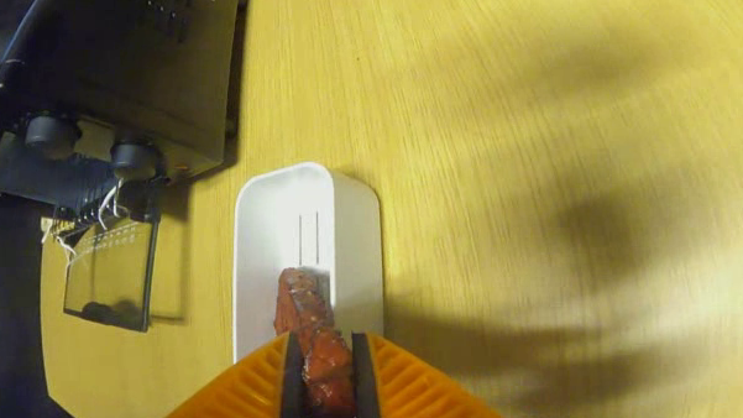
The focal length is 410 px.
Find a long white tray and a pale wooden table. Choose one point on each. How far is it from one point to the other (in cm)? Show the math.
Long white tray: pixel (309, 220), depth ≈ 23.9 cm
Pale wooden table: pixel (574, 120), depth ≈ 16.4 cm
Offset across the image ≈ 14.0 cm
Depth offset = 23.9 − 16.4 = 7.5 cm
Straight-line distance = √(offset across the image² + depth offset²) = √(14.0² + 7.5²) = 15.9 cm
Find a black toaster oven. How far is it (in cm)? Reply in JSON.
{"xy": [127, 48], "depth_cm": 25.3}
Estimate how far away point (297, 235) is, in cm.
24.1
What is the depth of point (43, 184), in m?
0.424
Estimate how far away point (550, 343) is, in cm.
14.2
